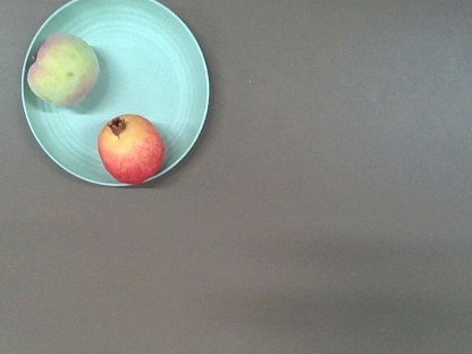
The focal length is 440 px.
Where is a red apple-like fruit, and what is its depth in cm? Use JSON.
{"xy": [133, 148], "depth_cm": 49.2}
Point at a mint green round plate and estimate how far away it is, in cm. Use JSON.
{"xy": [159, 59], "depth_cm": 53.8}
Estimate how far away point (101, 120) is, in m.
0.556
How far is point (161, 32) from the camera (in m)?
0.527
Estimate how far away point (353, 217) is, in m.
0.574
